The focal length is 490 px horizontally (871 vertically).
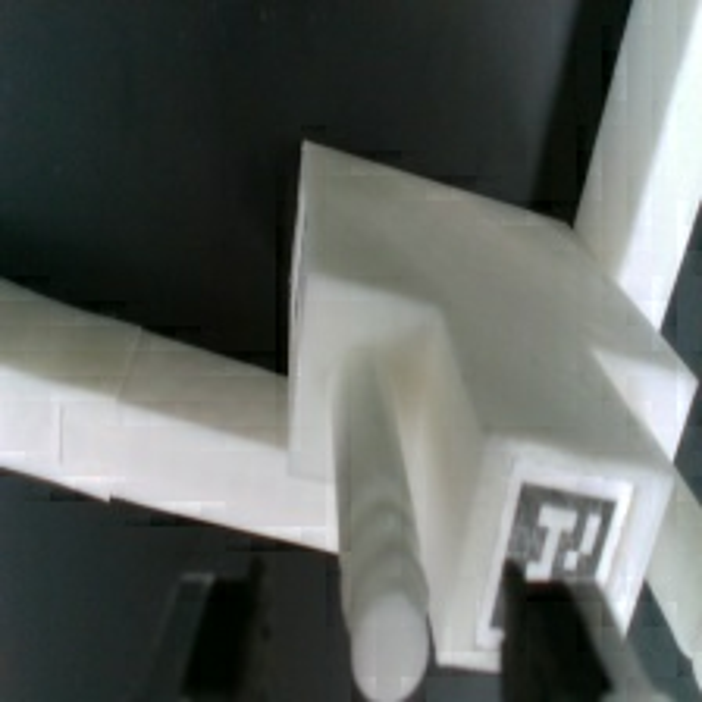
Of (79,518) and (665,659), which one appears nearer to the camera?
(79,518)

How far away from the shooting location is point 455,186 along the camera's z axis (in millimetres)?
180

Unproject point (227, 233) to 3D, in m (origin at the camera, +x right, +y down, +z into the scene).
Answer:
(-0.046, -0.022, 0.175)

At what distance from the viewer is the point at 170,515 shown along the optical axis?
0.659 feet

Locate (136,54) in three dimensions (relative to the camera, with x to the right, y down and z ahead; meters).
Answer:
(-0.070, -0.052, 0.158)

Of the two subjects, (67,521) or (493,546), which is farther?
(67,521)

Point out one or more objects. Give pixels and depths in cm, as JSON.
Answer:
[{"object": "tag", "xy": [565, 528], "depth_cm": 9.4}, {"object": "round post", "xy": [377, 550], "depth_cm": 7.9}]

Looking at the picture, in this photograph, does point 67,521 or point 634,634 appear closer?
point 67,521

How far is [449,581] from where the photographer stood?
0.307 feet

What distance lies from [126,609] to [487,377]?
0.574 ft

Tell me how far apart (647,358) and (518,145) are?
0.068m

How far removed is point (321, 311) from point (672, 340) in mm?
167

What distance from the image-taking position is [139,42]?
6.18 inches

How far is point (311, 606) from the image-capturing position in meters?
0.220

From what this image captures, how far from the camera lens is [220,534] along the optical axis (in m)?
0.205

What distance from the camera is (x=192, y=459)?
161 mm

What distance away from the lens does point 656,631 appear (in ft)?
0.802

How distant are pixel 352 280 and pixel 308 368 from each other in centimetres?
1.5
